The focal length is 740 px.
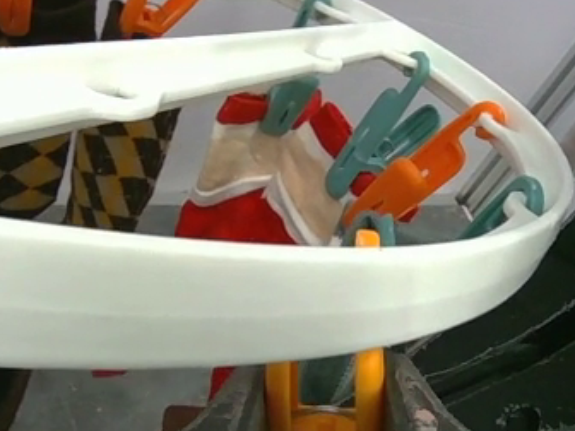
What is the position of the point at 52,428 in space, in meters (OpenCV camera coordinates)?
(-0.182, 0.166, 0.574)

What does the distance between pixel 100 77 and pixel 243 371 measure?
6.1 centimetres

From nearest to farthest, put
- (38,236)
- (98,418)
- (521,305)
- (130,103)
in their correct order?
1. (38,236)
2. (130,103)
3. (521,305)
4. (98,418)

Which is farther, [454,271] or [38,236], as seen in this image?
[454,271]

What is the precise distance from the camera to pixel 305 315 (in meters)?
0.107

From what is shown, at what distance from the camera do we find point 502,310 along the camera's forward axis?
7.10 inches

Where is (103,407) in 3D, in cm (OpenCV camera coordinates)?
(-14.9, 15.8, 60.1)

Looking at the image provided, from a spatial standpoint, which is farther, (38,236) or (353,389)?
(353,389)

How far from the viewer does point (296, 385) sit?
126mm

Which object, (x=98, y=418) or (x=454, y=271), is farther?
(x=98, y=418)

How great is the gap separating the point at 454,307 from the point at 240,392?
1.54 inches

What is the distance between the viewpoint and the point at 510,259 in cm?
13.8

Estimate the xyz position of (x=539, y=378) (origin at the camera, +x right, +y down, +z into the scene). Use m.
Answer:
(0.059, 0.038, 0.166)

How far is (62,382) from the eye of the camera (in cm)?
60.3

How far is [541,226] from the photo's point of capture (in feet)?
0.489

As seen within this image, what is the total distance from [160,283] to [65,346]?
1.5 centimetres

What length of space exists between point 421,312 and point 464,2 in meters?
0.681

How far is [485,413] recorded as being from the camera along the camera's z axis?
173 mm

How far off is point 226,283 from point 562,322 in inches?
3.98

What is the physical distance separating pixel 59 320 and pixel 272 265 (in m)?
0.029

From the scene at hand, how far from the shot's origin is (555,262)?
172 millimetres

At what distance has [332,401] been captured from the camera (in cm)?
12.9

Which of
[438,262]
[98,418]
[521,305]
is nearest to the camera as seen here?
[438,262]
